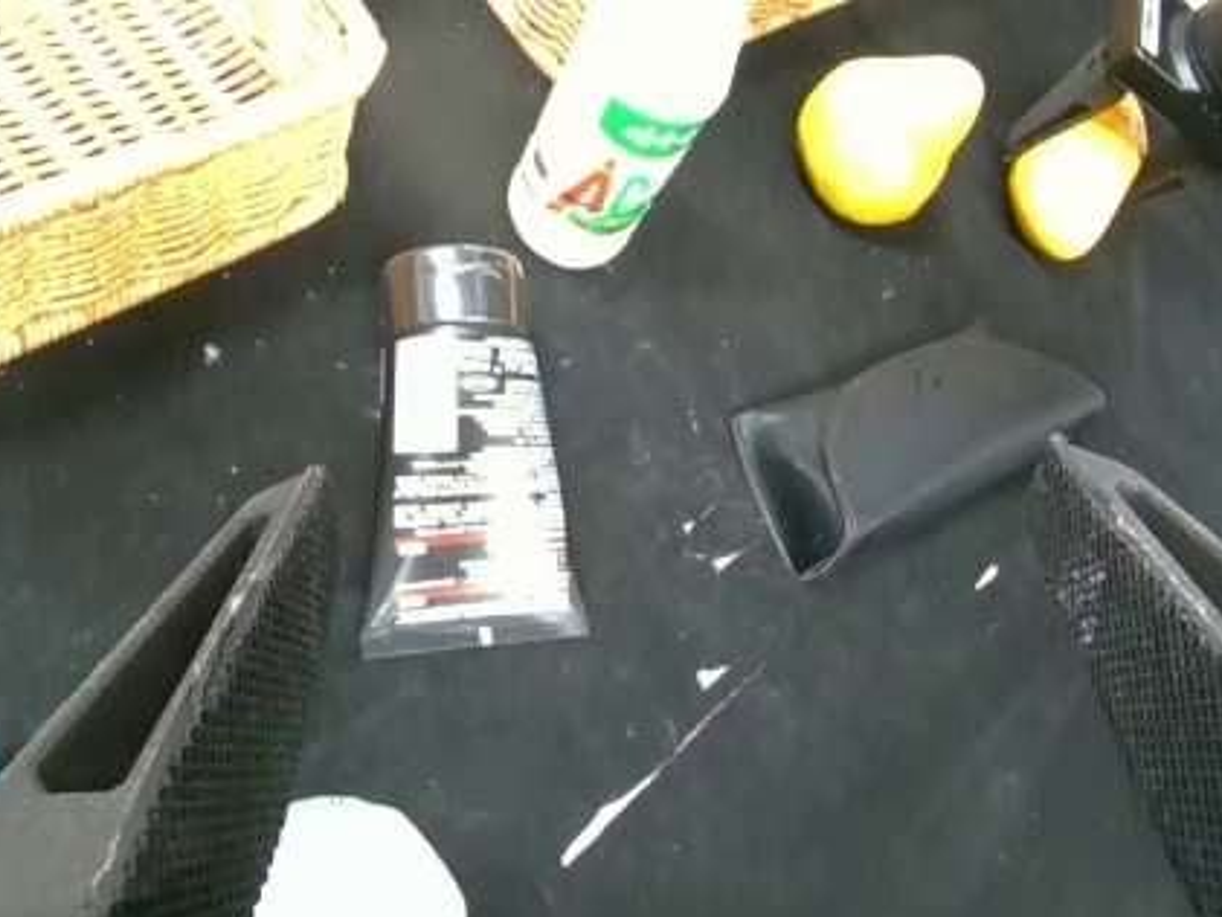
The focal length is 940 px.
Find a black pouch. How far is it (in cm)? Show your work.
Position in the image: (880, 448)
Edges: (885, 360), (957, 503)
Size in pixels = √((957 − 885)² + (503 − 360)²) = 160 px
Actual size ≈ 6.5 cm
Distance from the camera = focal length × actual size / size in pixels = 940 × 6.5 / 160 = 38.2 cm
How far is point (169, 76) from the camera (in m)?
0.331
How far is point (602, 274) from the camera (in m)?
0.378
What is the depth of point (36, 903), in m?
0.065
